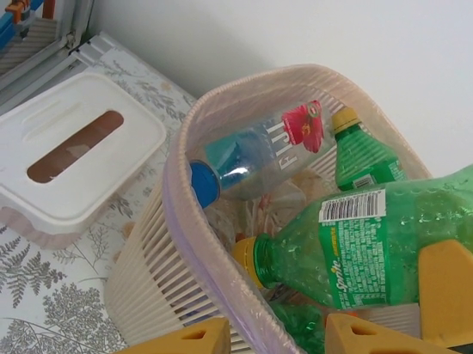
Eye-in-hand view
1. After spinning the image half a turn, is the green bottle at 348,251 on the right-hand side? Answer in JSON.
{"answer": "no"}
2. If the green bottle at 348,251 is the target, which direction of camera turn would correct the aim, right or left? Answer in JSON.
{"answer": "right"}
